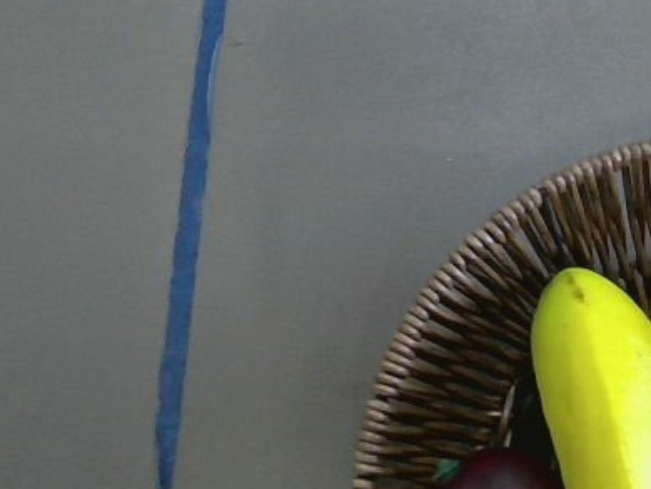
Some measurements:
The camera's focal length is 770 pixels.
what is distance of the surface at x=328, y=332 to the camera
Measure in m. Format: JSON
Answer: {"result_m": 0.288}
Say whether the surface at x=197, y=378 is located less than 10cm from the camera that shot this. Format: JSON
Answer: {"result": false}
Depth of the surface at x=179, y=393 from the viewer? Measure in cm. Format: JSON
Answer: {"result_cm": 29.4}
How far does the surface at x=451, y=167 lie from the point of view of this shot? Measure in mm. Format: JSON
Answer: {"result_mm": 291}
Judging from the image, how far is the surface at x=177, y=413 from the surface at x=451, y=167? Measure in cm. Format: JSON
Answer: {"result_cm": 13.9}
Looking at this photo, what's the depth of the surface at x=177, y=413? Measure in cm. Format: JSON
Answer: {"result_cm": 29.3}
